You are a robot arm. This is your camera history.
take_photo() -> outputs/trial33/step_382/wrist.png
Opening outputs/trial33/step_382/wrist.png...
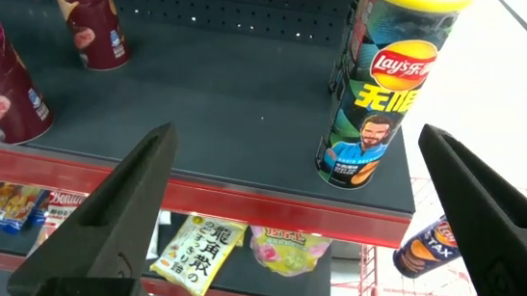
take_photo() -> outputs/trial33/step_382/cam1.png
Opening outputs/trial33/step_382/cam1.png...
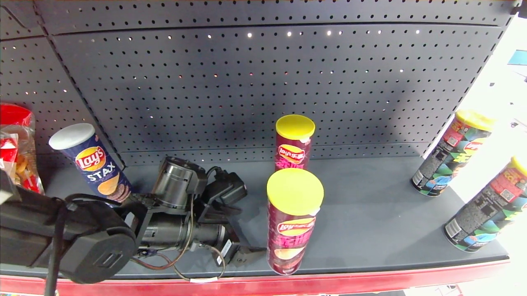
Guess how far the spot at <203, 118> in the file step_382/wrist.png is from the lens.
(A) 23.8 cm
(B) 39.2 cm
(B)

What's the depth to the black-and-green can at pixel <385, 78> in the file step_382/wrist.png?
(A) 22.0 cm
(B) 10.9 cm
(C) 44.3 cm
(A)

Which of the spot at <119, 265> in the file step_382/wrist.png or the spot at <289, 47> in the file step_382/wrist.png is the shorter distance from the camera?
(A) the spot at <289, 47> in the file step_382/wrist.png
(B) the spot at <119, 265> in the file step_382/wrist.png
(B)

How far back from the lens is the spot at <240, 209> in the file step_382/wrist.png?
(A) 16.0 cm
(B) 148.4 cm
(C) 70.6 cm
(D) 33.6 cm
(D)

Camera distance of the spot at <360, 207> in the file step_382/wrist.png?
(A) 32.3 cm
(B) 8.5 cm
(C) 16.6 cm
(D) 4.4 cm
(A)

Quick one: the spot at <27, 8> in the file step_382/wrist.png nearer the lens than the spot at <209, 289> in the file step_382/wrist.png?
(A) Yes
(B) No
(A)

